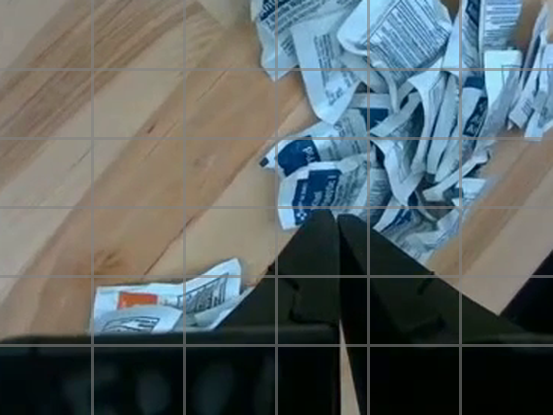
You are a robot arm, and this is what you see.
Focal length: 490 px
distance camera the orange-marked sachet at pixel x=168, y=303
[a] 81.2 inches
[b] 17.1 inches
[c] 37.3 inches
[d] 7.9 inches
d
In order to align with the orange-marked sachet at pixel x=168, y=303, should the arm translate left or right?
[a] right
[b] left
b
